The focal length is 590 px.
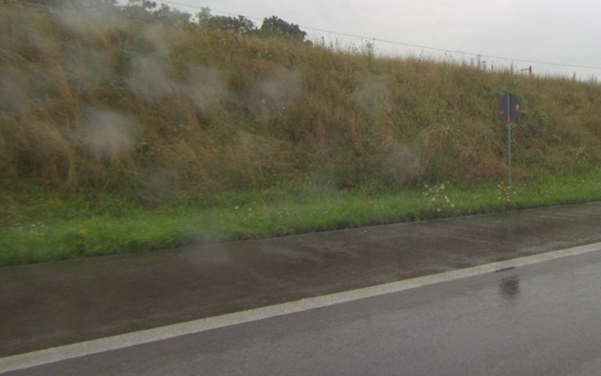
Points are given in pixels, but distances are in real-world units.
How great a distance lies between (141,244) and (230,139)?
5.73 m

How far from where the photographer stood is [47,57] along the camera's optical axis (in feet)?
44.7

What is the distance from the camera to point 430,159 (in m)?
15.8

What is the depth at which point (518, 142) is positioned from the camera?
18.8 meters

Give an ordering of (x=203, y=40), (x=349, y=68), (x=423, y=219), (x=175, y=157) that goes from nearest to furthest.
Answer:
1. (x=423, y=219)
2. (x=175, y=157)
3. (x=203, y=40)
4. (x=349, y=68)

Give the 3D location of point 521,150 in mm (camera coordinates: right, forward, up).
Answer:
(7434, 19090, 1176)

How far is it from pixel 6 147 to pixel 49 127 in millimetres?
753

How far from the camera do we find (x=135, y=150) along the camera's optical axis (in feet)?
41.8

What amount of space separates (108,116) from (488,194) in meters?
8.32

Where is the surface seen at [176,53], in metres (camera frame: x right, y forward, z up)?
(-3.22, 16.16, 3.43)

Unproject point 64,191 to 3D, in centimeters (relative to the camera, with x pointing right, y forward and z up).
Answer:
(-405, 1123, -3)

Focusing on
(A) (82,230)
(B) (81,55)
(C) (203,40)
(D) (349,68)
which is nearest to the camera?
(A) (82,230)

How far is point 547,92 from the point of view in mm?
23703

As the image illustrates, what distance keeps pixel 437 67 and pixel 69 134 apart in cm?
1397

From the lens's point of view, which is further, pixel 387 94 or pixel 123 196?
pixel 387 94

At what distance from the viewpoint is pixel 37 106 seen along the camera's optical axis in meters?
12.5

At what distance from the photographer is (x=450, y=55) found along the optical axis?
74.9 ft

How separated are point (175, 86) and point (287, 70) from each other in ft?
11.1

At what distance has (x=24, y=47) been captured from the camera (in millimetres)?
14400

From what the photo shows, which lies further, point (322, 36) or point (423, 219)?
point (322, 36)

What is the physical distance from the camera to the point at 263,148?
46.2 ft

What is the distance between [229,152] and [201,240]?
175 inches

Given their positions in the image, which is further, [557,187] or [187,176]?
[557,187]
